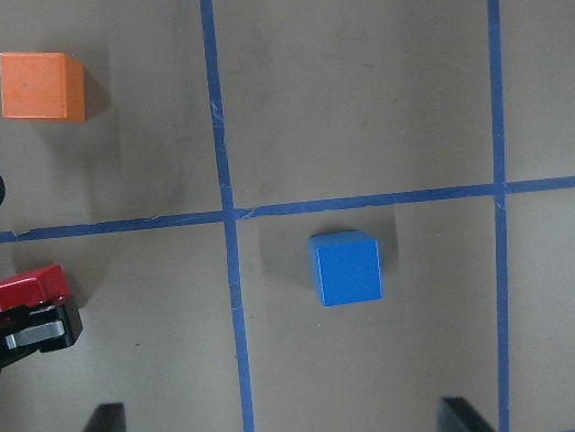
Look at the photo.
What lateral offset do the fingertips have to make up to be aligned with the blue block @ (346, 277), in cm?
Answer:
right 7.1 cm
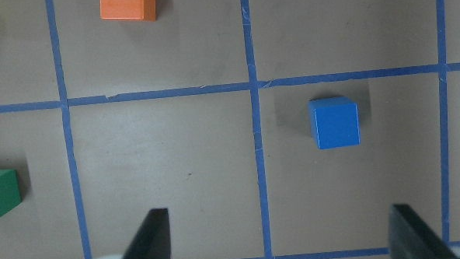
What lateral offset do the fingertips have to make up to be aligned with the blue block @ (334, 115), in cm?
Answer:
right 8.3 cm
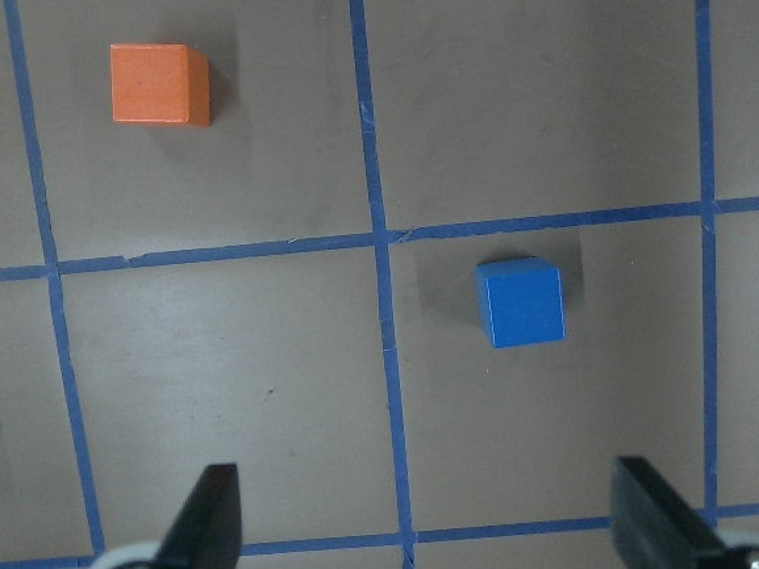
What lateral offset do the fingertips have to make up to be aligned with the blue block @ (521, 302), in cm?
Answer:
right 8.3 cm
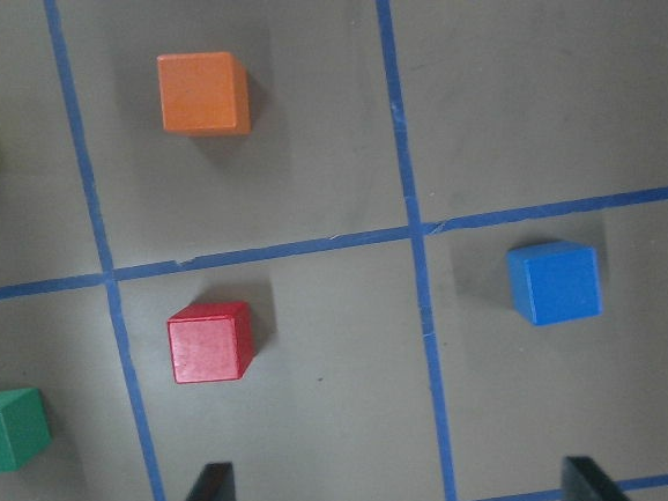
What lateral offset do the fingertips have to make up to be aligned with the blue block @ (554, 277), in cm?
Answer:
right 12.6 cm
